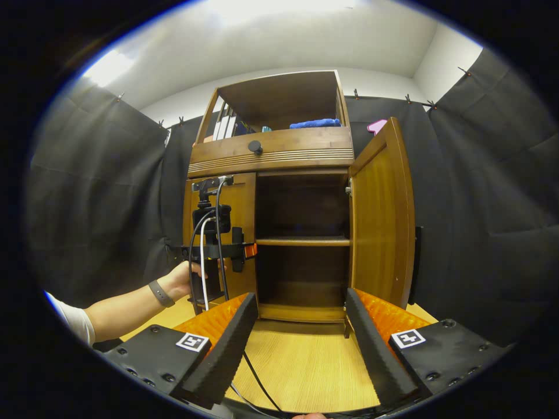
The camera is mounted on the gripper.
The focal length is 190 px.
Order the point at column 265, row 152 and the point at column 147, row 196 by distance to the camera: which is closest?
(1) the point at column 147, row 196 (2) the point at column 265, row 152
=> (2) the point at column 265, row 152
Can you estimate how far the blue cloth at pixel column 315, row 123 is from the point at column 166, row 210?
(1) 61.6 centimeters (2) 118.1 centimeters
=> (2) 118.1 centimeters
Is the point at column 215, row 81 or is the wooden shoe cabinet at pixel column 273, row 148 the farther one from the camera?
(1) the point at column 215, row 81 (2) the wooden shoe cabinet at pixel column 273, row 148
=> (1) the point at column 215, row 81
